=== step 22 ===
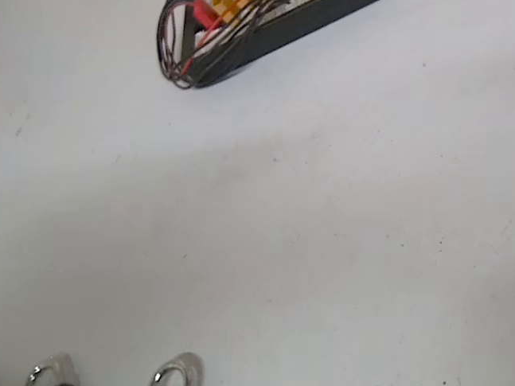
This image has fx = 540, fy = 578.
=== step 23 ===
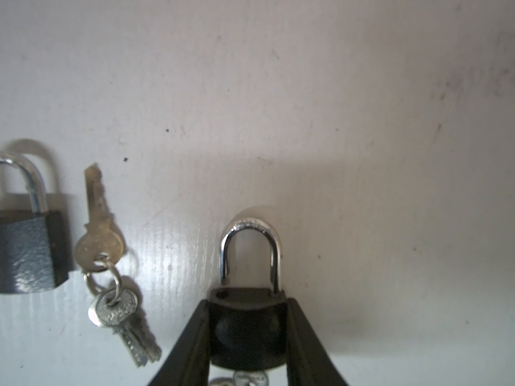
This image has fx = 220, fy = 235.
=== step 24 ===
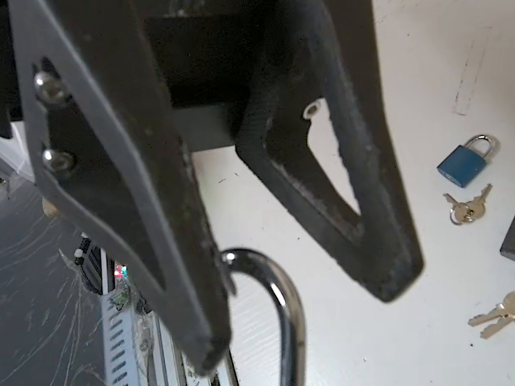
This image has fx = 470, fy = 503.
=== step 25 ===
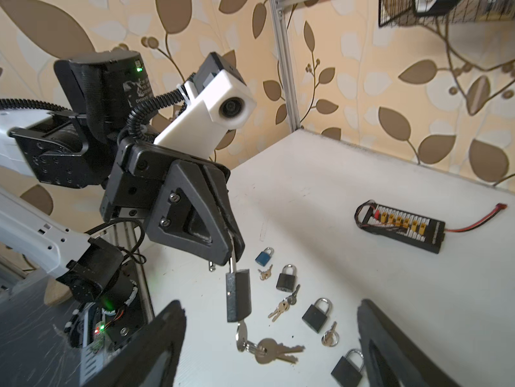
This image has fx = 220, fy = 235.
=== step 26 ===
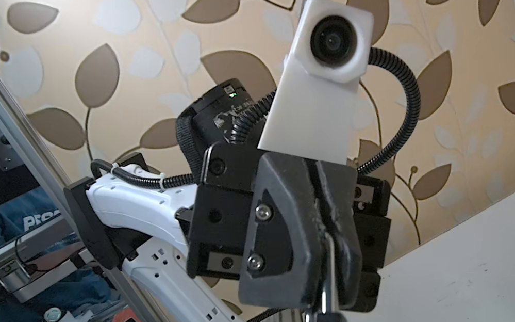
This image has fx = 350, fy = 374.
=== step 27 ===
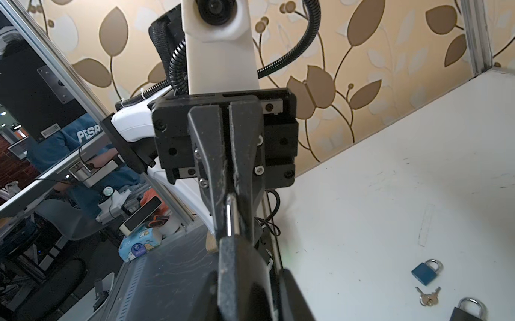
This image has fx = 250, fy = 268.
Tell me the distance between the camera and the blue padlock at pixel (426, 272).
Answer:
42.4 cm
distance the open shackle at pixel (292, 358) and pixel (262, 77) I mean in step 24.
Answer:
8.0 cm
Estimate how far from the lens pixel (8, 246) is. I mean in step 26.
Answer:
83.5 cm
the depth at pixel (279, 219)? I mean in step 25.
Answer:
55.6 cm
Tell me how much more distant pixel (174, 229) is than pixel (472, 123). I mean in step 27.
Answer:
31.3 cm
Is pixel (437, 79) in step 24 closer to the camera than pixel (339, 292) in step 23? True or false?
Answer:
False
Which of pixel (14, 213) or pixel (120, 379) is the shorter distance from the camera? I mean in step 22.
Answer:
Pixel (120, 379)
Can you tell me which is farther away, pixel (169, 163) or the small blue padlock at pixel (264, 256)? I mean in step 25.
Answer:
The small blue padlock at pixel (264, 256)
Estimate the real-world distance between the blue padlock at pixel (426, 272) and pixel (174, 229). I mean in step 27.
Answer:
74.4 cm
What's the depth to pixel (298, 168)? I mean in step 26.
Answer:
15.1 cm
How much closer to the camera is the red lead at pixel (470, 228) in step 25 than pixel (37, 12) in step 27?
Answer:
20.5 cm
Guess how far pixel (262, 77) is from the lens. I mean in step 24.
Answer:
14.3 cm
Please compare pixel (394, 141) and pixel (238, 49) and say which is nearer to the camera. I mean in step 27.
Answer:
Pixel (238, 49)
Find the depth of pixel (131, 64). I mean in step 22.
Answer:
45.5 cm
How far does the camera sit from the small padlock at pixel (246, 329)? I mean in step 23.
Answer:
8.2 cm
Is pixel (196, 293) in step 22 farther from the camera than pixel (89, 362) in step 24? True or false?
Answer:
False
